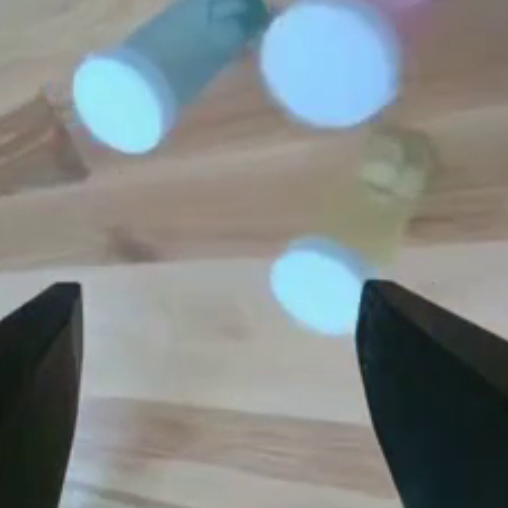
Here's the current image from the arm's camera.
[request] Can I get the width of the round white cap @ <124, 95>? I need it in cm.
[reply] 2.5
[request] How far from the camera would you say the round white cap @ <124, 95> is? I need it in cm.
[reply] 16.8
